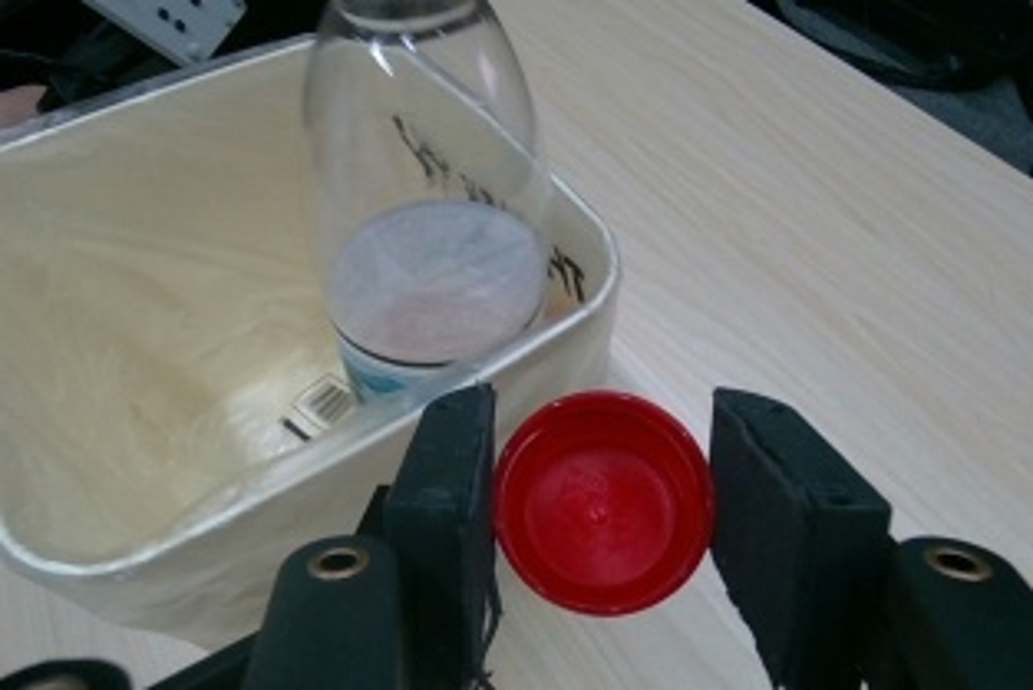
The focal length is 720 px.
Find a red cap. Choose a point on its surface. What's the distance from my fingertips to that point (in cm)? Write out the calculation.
Where the fingertips would meet: at (596, 437), depth ≈ 11.2 cm
Red cap: at (602, 500), depth ≈ 9.5 cm
Forward = object depth - fingertip depth = 9.5 - 11.2 = -1.7 cm
Right of the fingertips ≈ -0.1 cm
Down from the fingertips ≈ 0.7 cm
Distance = √(forward² + right² + down²) = √((-1.7)² + (-0.1)² + 0.7²) = 1.8 cm
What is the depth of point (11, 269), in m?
0.223
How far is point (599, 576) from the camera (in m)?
0.091
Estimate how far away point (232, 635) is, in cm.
18.4
